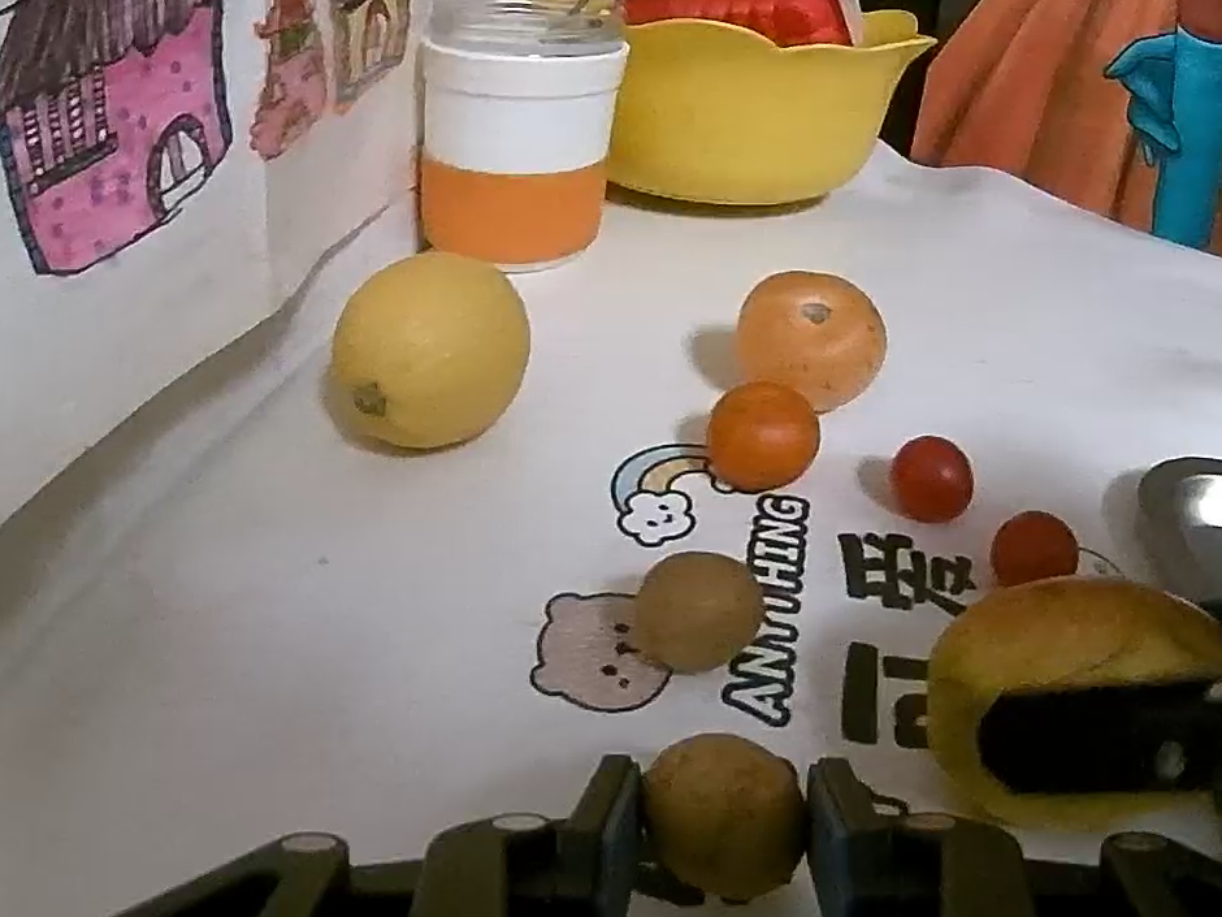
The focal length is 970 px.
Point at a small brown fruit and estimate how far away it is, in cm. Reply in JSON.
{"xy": [723, 814], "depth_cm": 14.4}
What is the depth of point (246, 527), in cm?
23.3
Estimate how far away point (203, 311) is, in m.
0.223
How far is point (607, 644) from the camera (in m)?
0.222
